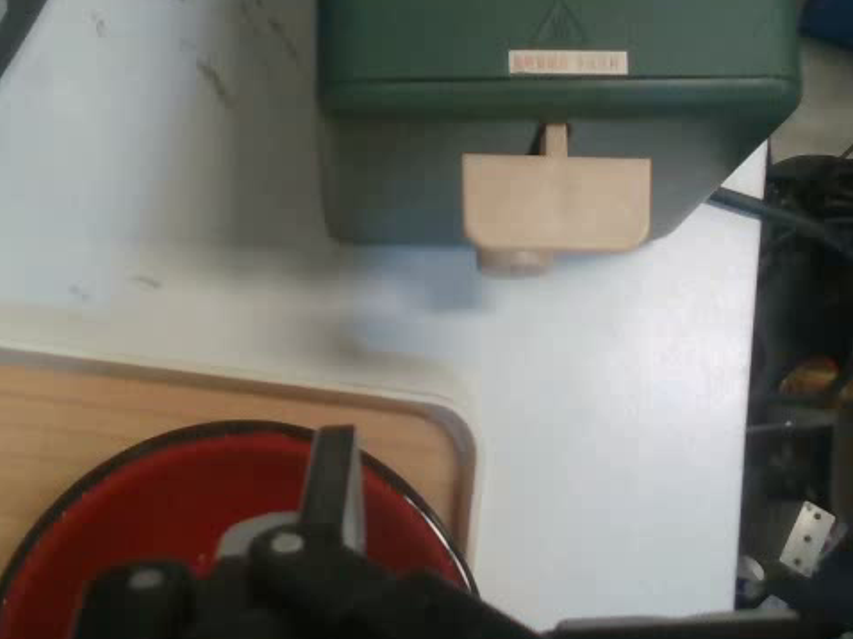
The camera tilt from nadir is 10°.
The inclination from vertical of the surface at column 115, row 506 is 50°.
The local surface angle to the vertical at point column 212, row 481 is 52°.
